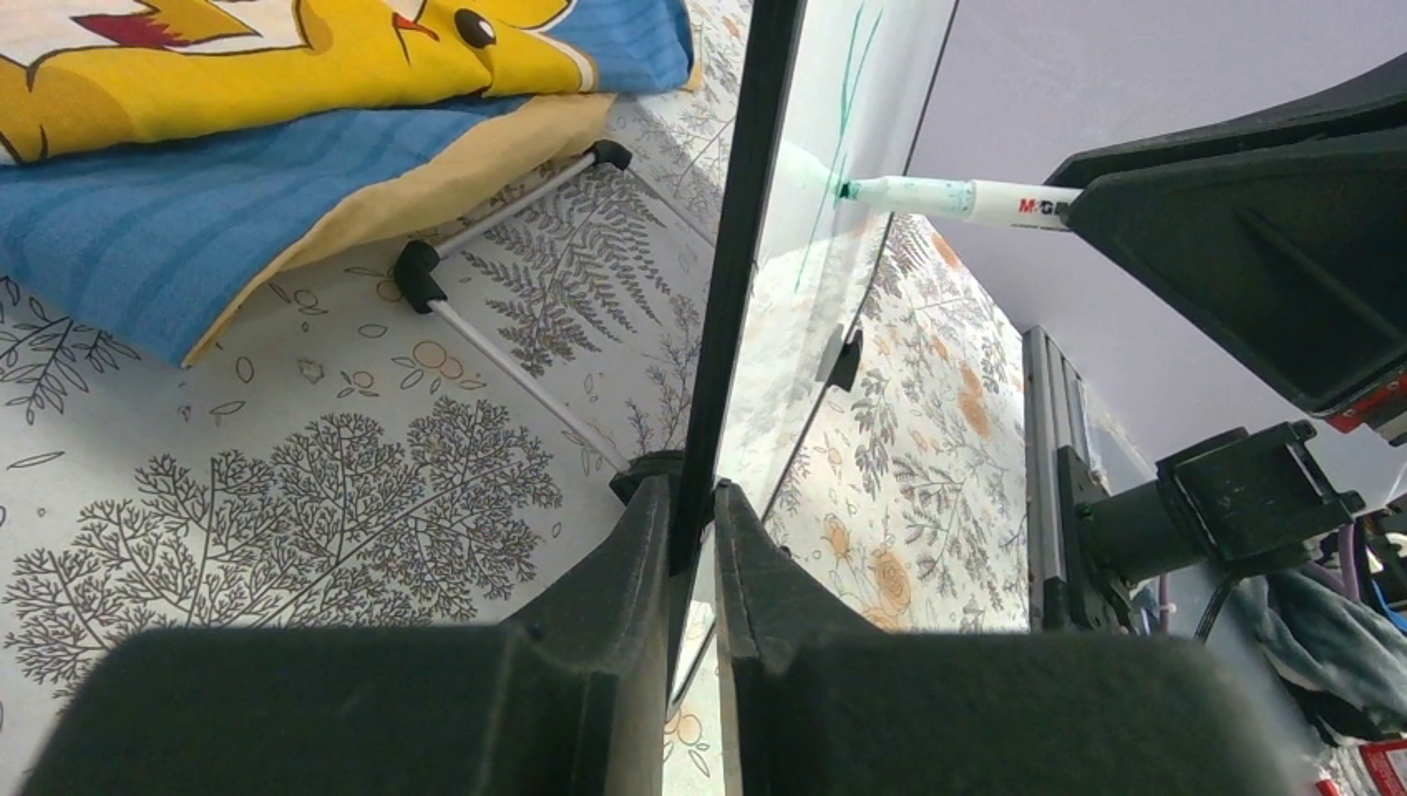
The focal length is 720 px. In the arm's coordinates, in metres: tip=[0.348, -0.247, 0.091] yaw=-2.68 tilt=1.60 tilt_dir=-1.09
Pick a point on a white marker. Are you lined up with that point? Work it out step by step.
White marker: at (969, 199)
Going straight down, the gripper lands at: (696, 495)
Error right in the picture ≈ 0.029 m
Error up in the picture ≈ 0.064 m
Picture right, in the arm's axes = (cos(yaw), sin(yaw)) = (cos(-2.68), sin(-2.68)) = (-0.895, -0.445)
Picture up, in the arm's axes = (-sin(yaw), cos(yaw)) = (0.445, -0.895)
Move = error right × picture right + error up × picture up = 0.029 × (-0.895, -0.445) + 0.064 × (0.445, -0.895) = (0.003, -0.070) m
New position = tip + move = (0.348, -0.247) + (0.003, -0.070) = (0.351, -0.317) m
Distance to move = √(0.003² + (-0.070)²) = 0.070 m
Lined up (within 0.02 m)? 0.070 ≥ 0.02, so no
